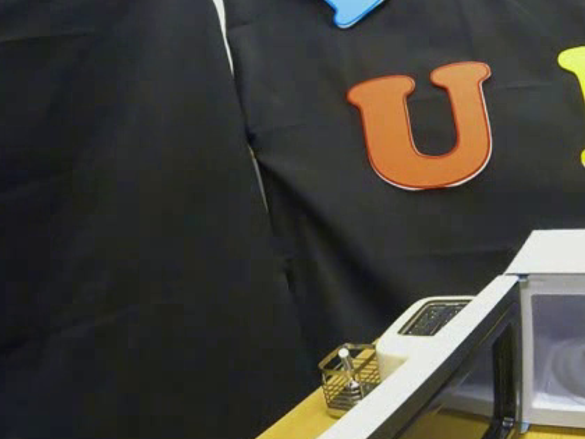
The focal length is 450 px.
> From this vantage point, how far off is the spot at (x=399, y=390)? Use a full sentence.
From where the picture was taken, the spot at (x=399, y=390) is about 25.8 cm away.
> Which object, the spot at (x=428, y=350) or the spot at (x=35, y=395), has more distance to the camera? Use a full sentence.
In this photo, of the spot at (x=428, y=350) and the spot at (x=35, y=395), the more distant one is the spot at (x=35, y=395).
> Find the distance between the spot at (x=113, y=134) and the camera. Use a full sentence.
The spot at (x=113, y=134) lies at roughly 87.1 cm from the camera.
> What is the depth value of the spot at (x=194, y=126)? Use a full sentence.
The camera is separated from the spot at (x=194, y=126) by 95.4 cm.
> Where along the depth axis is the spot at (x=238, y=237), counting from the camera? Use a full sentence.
The camera is separated from the spot at (x=238, y=237) by 97.2 cm.
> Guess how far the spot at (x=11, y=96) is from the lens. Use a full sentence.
The distance from the camera to the spot at (x=11, y=96) is 77.0 cm.
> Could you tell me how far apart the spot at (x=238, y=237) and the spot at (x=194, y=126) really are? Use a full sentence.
From the spot at (x=238, y=237) to the spot at (x=194, y=126) it is 30.0 cm.
